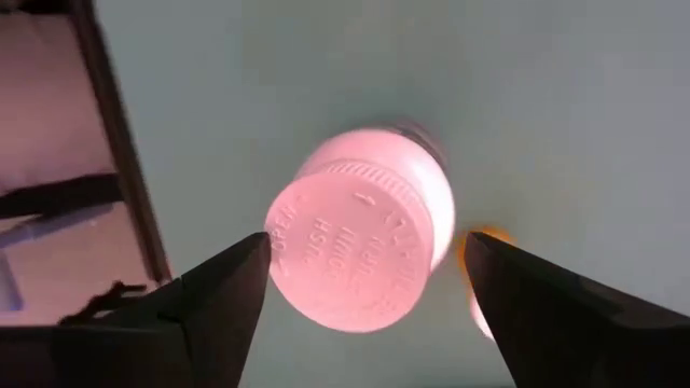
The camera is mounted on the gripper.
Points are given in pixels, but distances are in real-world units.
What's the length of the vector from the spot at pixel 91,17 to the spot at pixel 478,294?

26.2 cm

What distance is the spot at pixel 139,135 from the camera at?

23.1 cm

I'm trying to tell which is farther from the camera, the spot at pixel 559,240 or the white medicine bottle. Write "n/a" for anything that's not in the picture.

the spot at pixel 559,240

